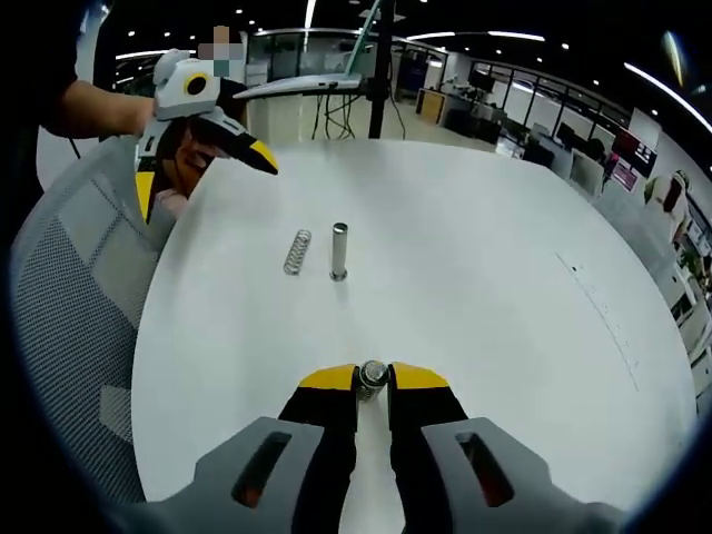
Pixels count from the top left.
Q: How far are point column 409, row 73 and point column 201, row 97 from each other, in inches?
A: 235.3 in
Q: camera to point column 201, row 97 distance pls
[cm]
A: 15.5 cm
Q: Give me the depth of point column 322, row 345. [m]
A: 0.173 m
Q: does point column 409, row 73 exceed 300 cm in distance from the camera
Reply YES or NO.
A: YES
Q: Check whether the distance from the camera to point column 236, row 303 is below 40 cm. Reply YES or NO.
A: YES
